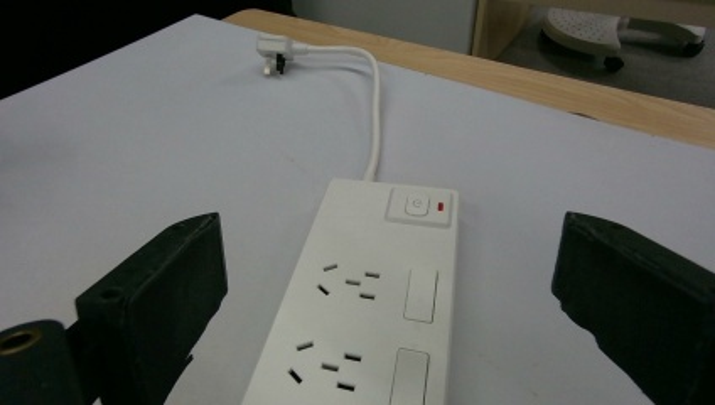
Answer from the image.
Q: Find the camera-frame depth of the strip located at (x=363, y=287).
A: 189 mm
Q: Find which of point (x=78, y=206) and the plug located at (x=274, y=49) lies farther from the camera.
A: The plug located at (x=274, y=49)
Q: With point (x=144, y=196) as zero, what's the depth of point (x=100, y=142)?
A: 58 mm
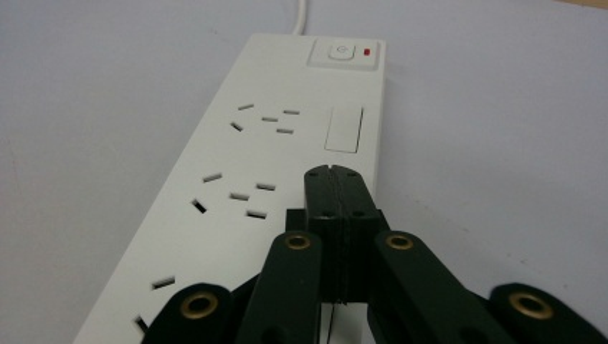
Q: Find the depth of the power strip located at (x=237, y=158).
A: 134 mm
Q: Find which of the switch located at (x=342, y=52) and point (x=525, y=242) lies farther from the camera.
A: The switch located at (x=342, y=52)
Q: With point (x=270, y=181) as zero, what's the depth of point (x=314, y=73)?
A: 41 mm
